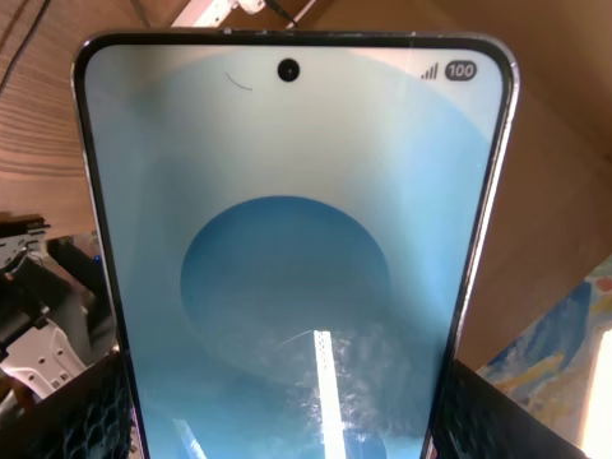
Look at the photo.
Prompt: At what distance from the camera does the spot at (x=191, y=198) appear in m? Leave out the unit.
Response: 0.075

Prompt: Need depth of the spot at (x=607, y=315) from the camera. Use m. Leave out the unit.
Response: 2.490

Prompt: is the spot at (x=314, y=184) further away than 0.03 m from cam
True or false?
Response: true

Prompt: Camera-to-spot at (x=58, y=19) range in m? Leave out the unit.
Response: 0.366

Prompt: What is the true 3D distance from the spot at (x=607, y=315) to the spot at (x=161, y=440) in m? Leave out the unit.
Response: 3.027

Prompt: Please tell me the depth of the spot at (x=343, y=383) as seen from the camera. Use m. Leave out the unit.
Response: 0.091

